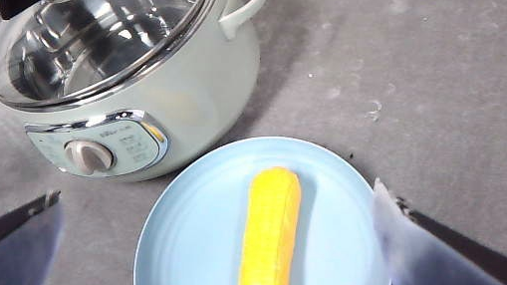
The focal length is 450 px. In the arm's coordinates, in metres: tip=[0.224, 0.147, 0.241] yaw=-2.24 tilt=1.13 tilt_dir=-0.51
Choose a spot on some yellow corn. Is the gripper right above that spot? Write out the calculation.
Yellow corn: at (276, 192)
Spot straight below the gripper: below the picture
Gap right in the picture ≈ -0.013 m
Gap up in the picture ≈ 0.118 m
Picture right, in the arm's axes = (cos(yaw), sin(yaw)) = (cos(-2.24), sin(-2.24)) = (-0.620, -0.784)
Picture up, in the arm's axes = (-sin(yaw), cos(yaw)) = (0.784, -0.620)
Move = gap right · picture right + gap up · picture up = -0.013 · (-0.620, -0.784) + 0.118 · (0.784, -0.620) = (0.101, -0.063) m
Target = tip + move = (0.224, 0.147) + (0.101, -0.063) = (0.325, 0.084) m
Distance to move = √(0.101² + (-0.063)²) = 0.119 m
Lined up (within 0.02 m)? 0.119 ≥ 0.02, so no
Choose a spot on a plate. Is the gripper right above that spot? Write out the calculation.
Plate: at (189, 245)
Spot straight below the gripper: below the picture
Gap right in the picture ≈ -0.097 m
Gap up in the picture ≈ 0.103 m
Picture right, in the arm's axes = (cos(yaw), sin(yaw)) = (cos(-2.24), sin(-2.24)) = (-0.620, -0.784)
Picture up, in the arm's axes = (-sin(yaw), cos(yaw)) = (0.784, -0.620)
Move = gap right · picture right + gap up · picture up = -0.097 · (-0.620, -0.784) + 0.103 · (0.784, -0.620) = (0.141, 0.012) m
Target = tip + move = (0.224, 0.147) + (0.141, 0.012) = (0.365, 0.159) m
Distance to move = √(0.141² + 0.012²) = 0.142 m
Lined up (within 0.02 m)? 0.142 ≥ 0.02, so no
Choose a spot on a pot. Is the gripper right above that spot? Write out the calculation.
Pot: at (127, 71)
Spot straight below the gripper: below the picture
Gap right in the picture ≈ -0.101 m
Gap up in the picture ≈ 0.179 m
Picture right, in the arm's axes = (cos(yaw), sin(yaw)) = (cos(-2.24), sin(-2.24)) = (-0.620, -0.784)
Picture up, in the arm's axes = (-sin(yaw), cos(yaw)) = (0.784, -0.620)
Move = gap right · picture right + gap up · picture up = -0.101 · (-0.620, -0.784) + 0.179 · (0.784, -0.620) = (0.203, -0.032) m
Target = tip + move = (0.224, 0.147) + (0.203, -0.032) = (0.427, 0.115) m
Distance to move = √(0.203² + (-0.032)²) = 0.206 m
Lined up (within 0.02 m)? 0.206 ≥ 0.02, so no
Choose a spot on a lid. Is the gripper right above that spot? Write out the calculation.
Lid: at (72, 46)
Spot straight below the gripper: below the picture
Gap right in the picture ≈ -0.216 m
Gap up in the picture ≈ 0.315 m
Picture right, in the arm's axes = (cos(yaw), sin(yaw)) = (cos(-2.24), sin(-2.24)) = (-0.620, -0.784)
Picture up, in the arm's axes = (-sin(yaw), cos(yaw)) = (0.784, -0.620)
Move = gap right · picture right + gap up · picture up = -0.216 · (-0.620, -0.784) + 0.315 · (0.784, -0.620) = (0.381, -0.026) m
Target = tip + move = (0.224, 0.147) + (0.381, -0.026) = (0.605, 0.121) m
Distance to move = √(0.381² + (-0.026)²) = 0.382 m
Lined up (within 0.02 m)? 0.382 ≥ 0.02, so no
